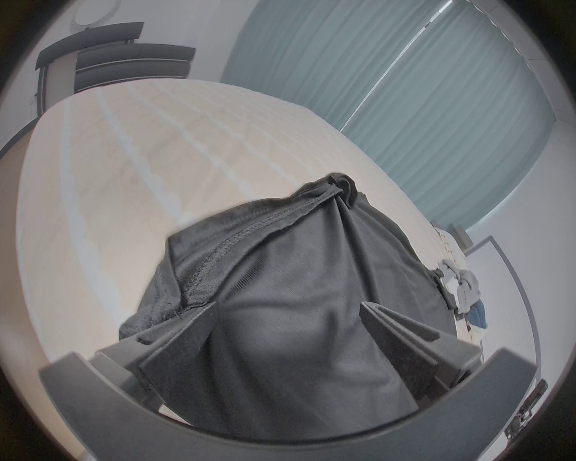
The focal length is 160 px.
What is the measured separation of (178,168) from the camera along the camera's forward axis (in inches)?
5.16

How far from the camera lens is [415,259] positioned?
0.962 feet

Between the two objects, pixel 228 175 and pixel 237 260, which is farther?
pixel 228 175

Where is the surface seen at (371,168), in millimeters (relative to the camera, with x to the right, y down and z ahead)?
(428, -315, 698)

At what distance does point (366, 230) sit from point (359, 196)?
7.9cm

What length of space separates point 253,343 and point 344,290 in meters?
0.099

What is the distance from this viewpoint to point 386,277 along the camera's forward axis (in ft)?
0.631

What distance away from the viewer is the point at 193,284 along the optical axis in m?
0.087

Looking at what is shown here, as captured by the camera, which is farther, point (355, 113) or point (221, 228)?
point (355, 113)

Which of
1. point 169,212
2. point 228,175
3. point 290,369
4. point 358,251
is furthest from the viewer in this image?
point 358,251

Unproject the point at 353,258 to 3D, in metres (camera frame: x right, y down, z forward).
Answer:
(0.081, 0.034, 0.179)

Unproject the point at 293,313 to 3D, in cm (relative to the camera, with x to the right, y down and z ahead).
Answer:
(0.5, 6.2, 10.8)

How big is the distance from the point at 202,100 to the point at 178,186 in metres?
0.293

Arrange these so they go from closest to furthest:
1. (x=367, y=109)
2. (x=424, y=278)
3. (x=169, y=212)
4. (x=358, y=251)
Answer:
(x=169, y=212), (x=358, y=251), (x=424, y=278), (x=367, y=109)

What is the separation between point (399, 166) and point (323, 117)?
83.4cm

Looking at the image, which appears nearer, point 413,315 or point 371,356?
point 371,356

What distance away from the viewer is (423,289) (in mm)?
246

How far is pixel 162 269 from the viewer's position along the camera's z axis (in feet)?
0.266

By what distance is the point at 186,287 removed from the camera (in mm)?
83

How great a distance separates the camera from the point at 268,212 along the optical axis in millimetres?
153

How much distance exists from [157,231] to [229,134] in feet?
0.632

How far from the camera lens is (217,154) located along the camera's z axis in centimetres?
17.1

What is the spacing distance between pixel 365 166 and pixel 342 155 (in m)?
0.210
